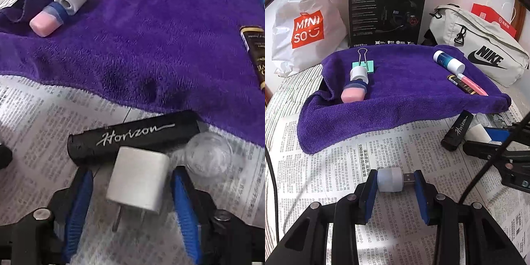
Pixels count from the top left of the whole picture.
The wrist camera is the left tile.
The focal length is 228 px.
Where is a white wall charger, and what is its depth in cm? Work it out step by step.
Location: (139, 182)
Endpoints: (108, 185), (161, 196)
Span in the image = sqrt((161 - 108)**2 + (196 - 185)**2) = 54 px
Physical span ~ 2.7 cm
Distance = focal length * physical span / span in the image = 228 * 2.7 / 54 = 11.4 cm
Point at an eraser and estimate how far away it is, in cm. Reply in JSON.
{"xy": [61, 10], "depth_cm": 20.1}
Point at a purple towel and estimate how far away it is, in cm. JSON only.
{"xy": [165, 40], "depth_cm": 17.8}
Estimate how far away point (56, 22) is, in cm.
20.2
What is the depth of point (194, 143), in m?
0.132
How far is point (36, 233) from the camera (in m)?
0.066
